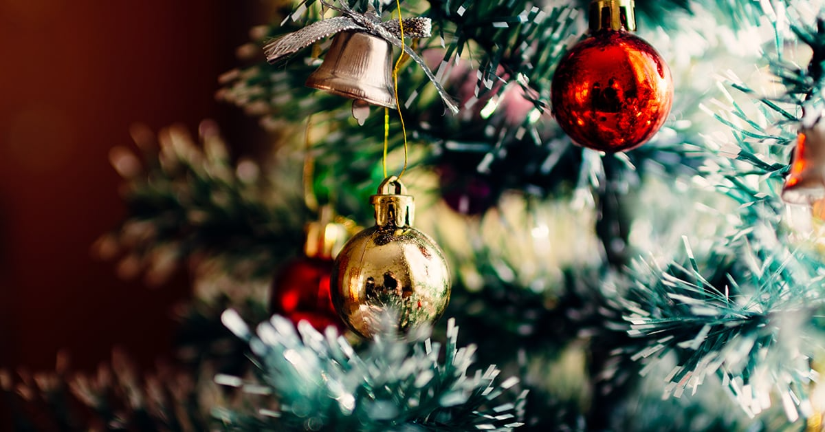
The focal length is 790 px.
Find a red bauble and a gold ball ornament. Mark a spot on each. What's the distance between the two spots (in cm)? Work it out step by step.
Red bauble: at (611, 91), depth ≈ 25.4 cm
Gold ball ornament: at (389, 270), depth ≈ 25.2 cm
Offset in the image plane ≈ 9.1 cm
Depth offset = 25.4 − 25.2 = 0.2 cm
Distance = √(offset in the image plane² + depth offset²) = √(9.1² + 0.2²) = 9.1 cm
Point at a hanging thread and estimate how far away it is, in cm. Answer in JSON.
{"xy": [309, 170], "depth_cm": 34.2}
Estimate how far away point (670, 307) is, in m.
0.26
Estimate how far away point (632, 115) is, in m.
0.25
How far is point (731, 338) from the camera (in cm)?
25.1
